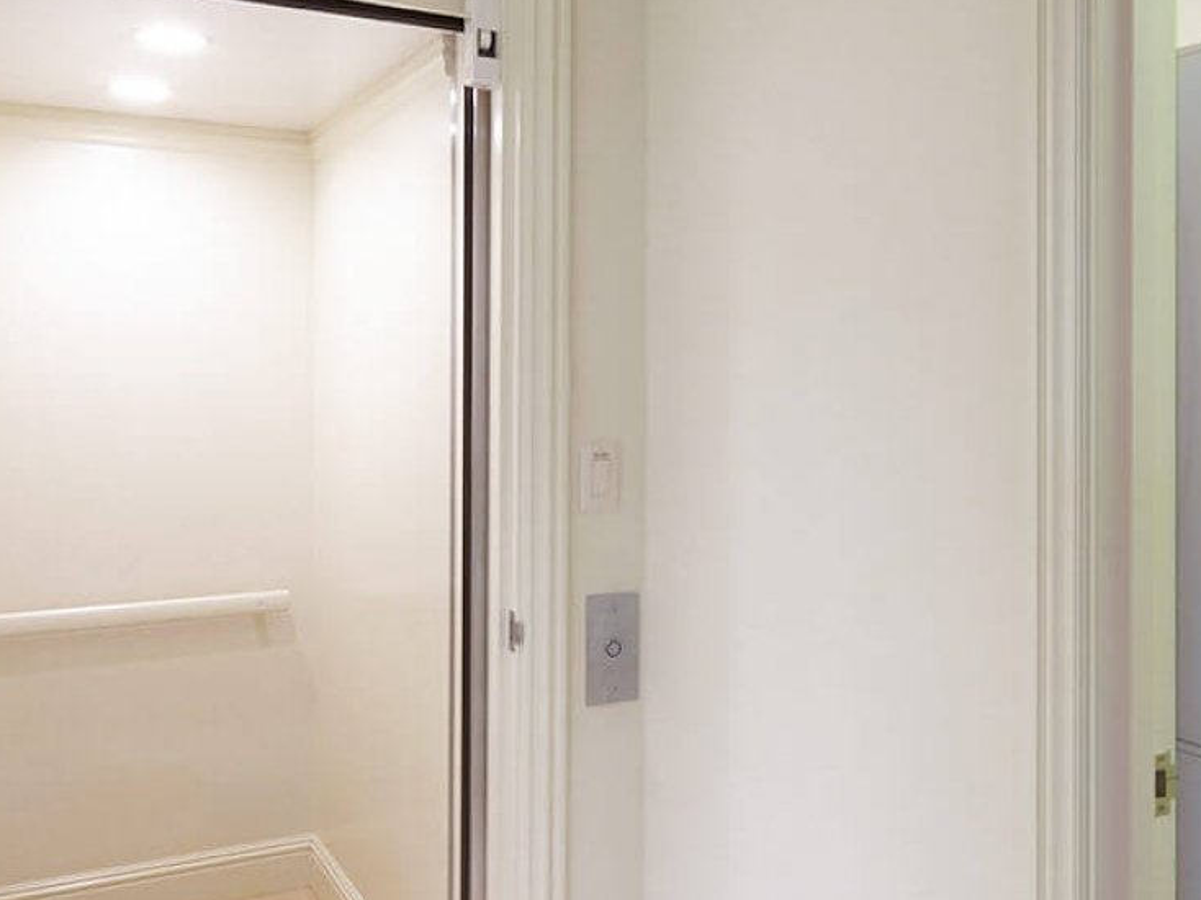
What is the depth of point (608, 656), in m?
2.13
